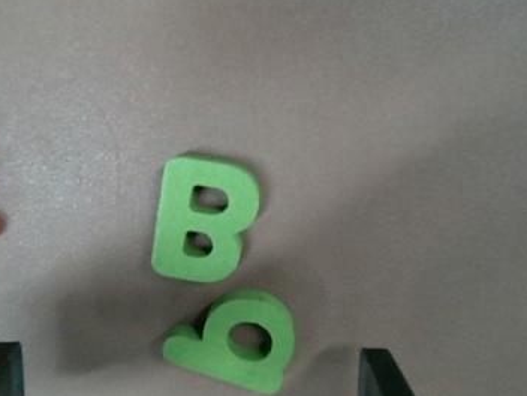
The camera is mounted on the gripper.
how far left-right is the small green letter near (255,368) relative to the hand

right: 0.7 inches

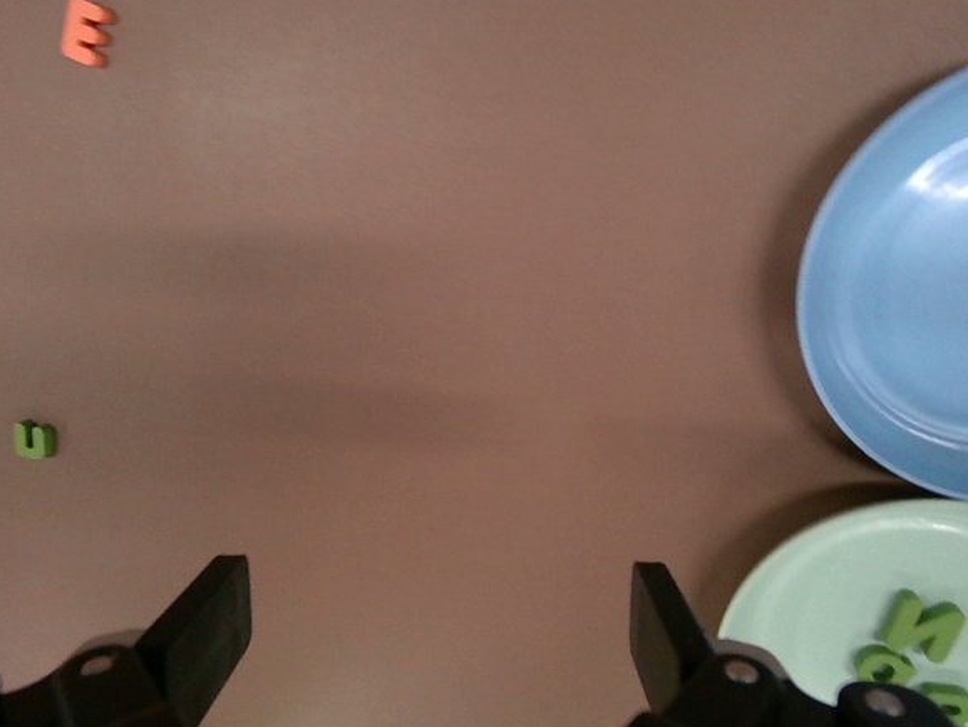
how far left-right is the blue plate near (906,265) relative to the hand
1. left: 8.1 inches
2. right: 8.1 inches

2.

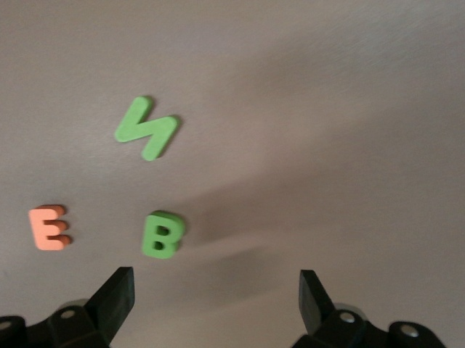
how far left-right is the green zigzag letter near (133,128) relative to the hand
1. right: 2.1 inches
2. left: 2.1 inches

2.

